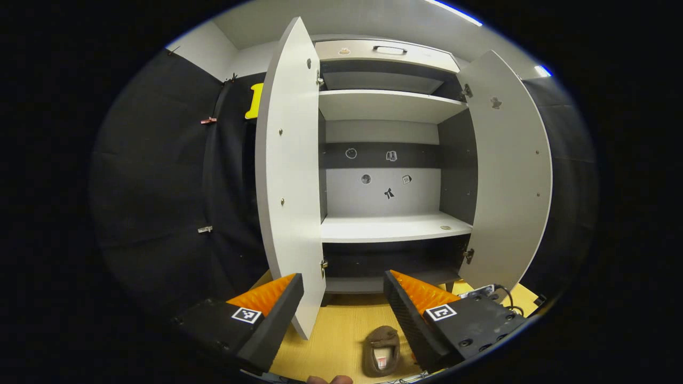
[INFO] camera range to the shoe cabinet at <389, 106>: 495 millimetres.
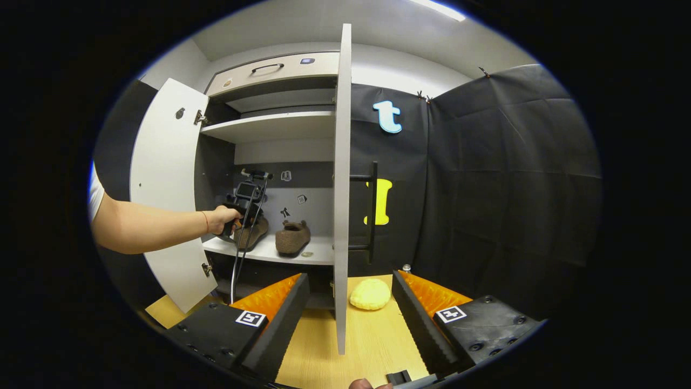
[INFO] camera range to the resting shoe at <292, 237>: 463 millimetres.
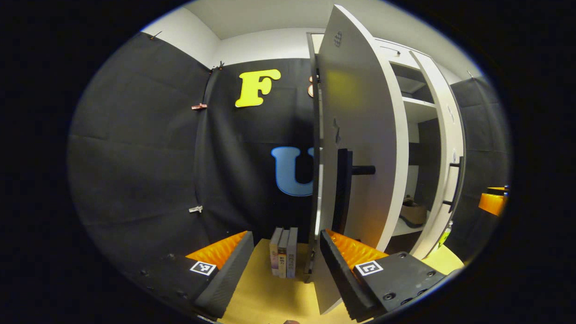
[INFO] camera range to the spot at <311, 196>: 908 millimetres.
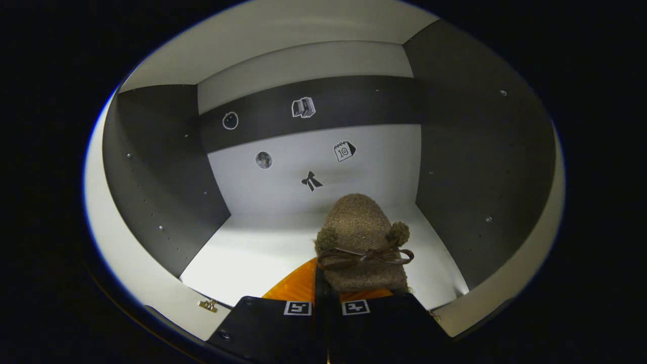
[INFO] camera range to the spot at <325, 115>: 282 millimetres.
